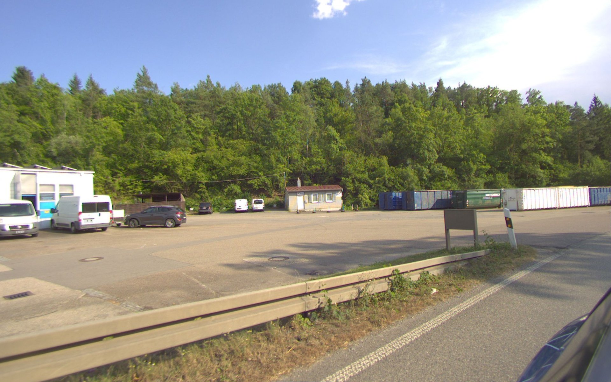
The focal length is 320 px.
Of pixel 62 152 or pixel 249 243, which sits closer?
pixel 249 243

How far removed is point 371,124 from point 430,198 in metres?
20.2

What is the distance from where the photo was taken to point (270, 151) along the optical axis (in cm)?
6095

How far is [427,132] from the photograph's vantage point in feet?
183

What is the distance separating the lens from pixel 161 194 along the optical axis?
45952 millimetres

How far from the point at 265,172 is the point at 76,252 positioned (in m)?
42.0

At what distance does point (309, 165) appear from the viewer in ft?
182

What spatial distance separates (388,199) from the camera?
149 feet

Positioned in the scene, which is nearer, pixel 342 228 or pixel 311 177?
pixel 342 228

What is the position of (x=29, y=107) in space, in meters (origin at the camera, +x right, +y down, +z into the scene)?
(-53.93, -15.17, 62.64)

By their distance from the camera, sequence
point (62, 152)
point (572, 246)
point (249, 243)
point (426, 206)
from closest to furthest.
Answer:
point (572, 246) → point (249, 243) → point (426, 206) → point (62, 152)

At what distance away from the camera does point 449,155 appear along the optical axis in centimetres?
6230

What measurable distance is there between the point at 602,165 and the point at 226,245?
69.5 m

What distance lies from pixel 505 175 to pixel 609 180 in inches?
544

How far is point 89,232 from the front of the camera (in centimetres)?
2108

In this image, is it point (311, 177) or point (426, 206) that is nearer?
point (426, 206)

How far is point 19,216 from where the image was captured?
60.2 ft

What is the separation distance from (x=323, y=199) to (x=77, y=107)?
46.8 meters

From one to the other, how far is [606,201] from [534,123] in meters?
22.4

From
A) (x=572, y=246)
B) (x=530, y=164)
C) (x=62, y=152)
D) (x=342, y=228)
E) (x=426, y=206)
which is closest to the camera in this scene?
(x=572, y=246)

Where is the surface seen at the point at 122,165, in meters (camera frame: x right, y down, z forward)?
(-29.70, -3.44, 52.27)

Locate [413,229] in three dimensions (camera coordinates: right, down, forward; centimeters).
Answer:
(653, 232, 1834)

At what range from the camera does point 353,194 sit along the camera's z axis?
5354cm
